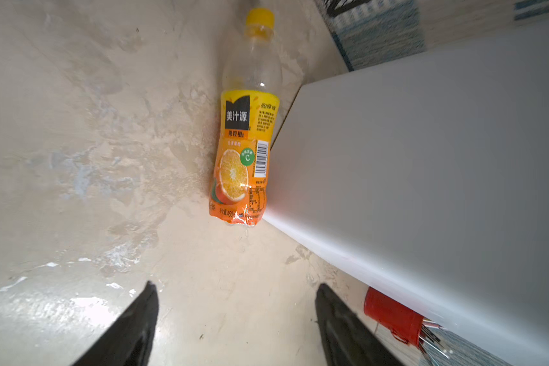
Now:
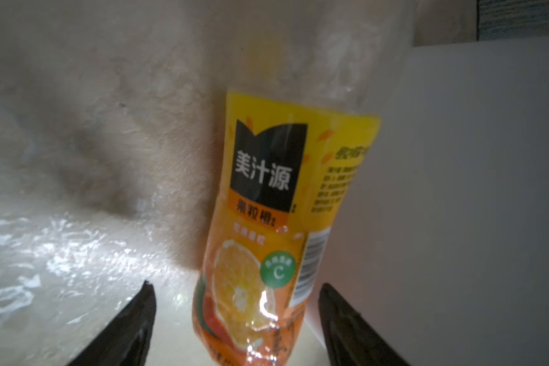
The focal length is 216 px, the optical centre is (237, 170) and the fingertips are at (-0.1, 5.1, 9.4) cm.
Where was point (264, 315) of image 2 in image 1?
[244, 180]
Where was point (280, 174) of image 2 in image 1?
[243, 115]
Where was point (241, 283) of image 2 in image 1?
[232, 166]
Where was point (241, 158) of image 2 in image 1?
[228, 114]
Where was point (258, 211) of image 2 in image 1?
[236, 132]
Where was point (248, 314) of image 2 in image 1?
[237, 180]
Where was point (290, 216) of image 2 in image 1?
[248, 131]
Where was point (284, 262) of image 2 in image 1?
[249, 152]
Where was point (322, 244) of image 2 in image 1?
[264, 149]
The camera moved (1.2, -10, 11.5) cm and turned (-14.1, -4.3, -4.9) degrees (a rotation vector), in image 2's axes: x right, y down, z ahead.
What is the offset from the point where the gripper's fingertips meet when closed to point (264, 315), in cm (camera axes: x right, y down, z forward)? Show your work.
In image 1: (244, 180)
Lens distortion: small
Without the rotation = (244, 180) rotated by (14.1, 4.3, 4.9) degrees = (262, 127)
Disparity in y = 127 - 315 = -188 px
Pixels from centre = 127 - 170 = -43 px
Depth = (focal length × move down - pixels from centre × move ahead) / disparity = (216 × (-10) - (-43) × 11.5) / (-188) = (-2160 - (-494.5)) / (-188) = -1665.5 / (-188) = 8.9 cm
Right of the camera ≈ 1.1 cm
Down from the camera ≈ 5.6 cm
From the fingertips = (right, down, depth) - fingertips = (1.1, 5.6, 8.9) - (-0.1, 5.1, 9.4) = (1.2, 0.5, -0.5) cm
Between the fingers? yes
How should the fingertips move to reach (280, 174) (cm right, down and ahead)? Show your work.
In image 1: (243, 115)
Lens distortion: small, but non-square pixels can throw off triangulation
Depth ≈ 7.5 cm
Right of the camera = (x - centre x) × depth / focal length = (280 - 237) × 7.5 / 216 = 1.5 cm
Down from the camera = (y - centre y) × depth / focal length = (174 - 170) × 7.5 / 216 = 0.1 cm
From the fingertips = (right, down, depth) - fingertips = (1.5, 0.1, 7.5) - (-0.1, 5.1, 9.4) = (1.6, -5.0, -1.9) cm
Between the fingers? no
